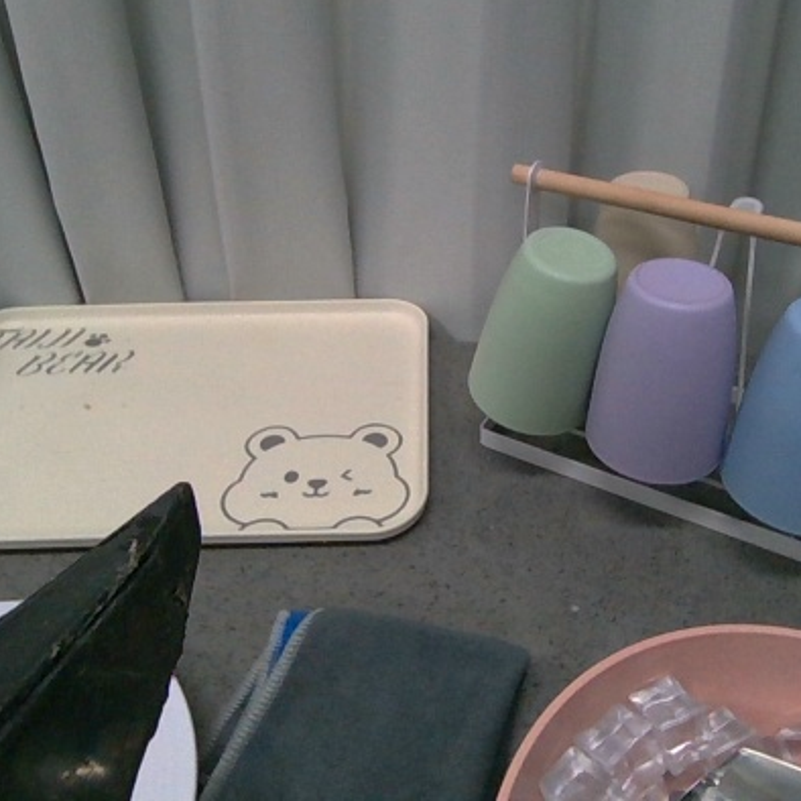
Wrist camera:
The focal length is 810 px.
Q: How far should the end effector advance along its axis to be level with the cup rack seen at (x=732, y=214)? In centimeters, please.
A: 36.6
Q: Test item: indicate whether the cup rack seen at (x=732, y=214) is located left or right of the gripper.
A: right
